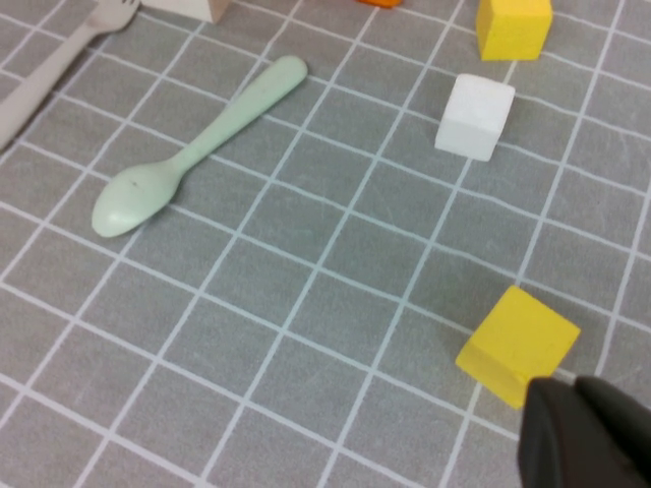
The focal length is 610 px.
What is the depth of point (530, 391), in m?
0.113
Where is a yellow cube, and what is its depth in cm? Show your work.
Position in the image: (517, 344)
Endpoints: (486, 387), (548, 307)
Size in pixels = sqrt((548 - 486)**2 + (387 - 307)**2) = 101 px
Actual size ~ 4.7 cm
Depth = focal length * actual size / size in pixels = 610 * 4.7 / 101 = 28.4 cm
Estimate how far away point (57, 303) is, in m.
0.311
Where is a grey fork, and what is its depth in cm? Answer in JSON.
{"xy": [40, 71], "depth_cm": 37.8}
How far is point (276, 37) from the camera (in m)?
0.393
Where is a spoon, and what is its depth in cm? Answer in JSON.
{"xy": [192, 151], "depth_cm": 34.5}
